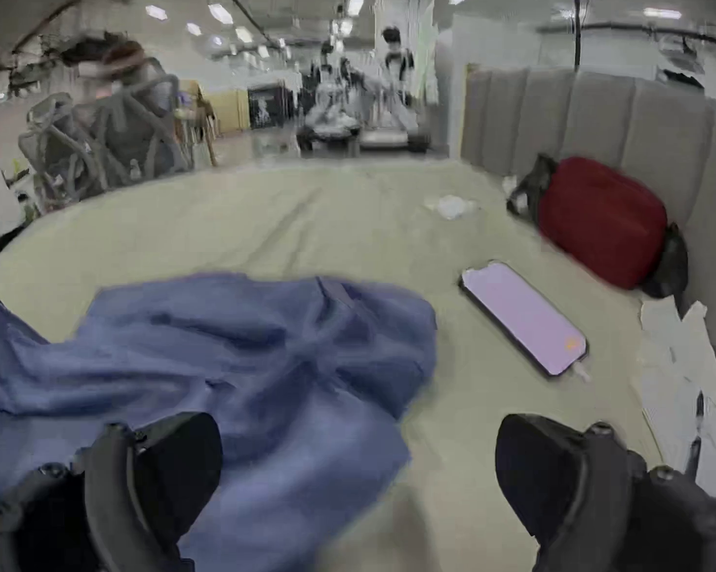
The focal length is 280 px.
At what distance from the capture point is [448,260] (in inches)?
13.73

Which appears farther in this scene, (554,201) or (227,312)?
(554,201)

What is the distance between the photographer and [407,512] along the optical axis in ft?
0.428

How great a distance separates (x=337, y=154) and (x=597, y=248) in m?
3.346

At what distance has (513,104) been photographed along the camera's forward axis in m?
0.553

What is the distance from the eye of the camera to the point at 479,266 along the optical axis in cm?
34.0

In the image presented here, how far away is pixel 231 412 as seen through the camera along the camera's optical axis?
163 mm

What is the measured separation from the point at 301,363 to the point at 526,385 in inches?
7.32

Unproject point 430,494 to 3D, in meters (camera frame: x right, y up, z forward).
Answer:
(0.045, -0.131, 0.139)

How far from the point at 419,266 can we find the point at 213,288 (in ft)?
0.776

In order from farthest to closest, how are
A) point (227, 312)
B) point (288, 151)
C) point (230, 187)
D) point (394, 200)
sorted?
point (288, 151) > point (230, 187) > point (394, 200) > point (227, 312)

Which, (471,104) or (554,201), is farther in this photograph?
(471,104)

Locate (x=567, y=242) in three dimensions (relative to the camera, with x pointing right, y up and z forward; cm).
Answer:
(33.8, 6.9, 36.1)

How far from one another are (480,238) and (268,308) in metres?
0.329

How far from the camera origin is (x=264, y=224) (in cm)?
43.6

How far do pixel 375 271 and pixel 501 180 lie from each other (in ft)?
1.955

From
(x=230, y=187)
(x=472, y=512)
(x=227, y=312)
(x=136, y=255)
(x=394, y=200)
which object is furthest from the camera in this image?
(x=230, y=187)

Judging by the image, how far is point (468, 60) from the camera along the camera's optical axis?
202.3cm

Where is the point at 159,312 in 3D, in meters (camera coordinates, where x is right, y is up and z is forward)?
(-0.192, -0.026, 0.224)

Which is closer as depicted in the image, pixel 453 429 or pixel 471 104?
pixel 453 429

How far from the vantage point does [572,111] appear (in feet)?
1.238

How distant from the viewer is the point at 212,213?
0.489m

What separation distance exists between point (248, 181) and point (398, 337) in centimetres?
62.5
